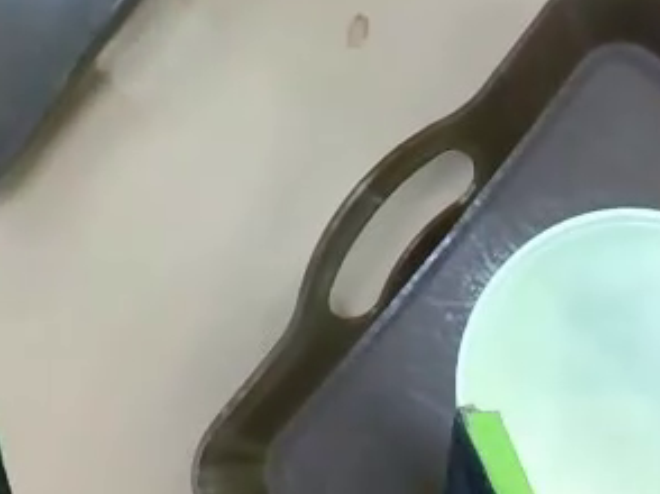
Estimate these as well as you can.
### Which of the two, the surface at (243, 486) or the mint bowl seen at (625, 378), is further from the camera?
the surface at (243, 486)

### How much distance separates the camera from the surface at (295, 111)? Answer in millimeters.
~369 millimeters

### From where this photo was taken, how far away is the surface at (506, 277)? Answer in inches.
~10.8 inches

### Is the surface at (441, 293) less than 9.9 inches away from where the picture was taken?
no

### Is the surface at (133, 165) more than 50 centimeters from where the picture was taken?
no

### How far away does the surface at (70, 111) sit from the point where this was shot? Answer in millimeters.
~415 millimeters

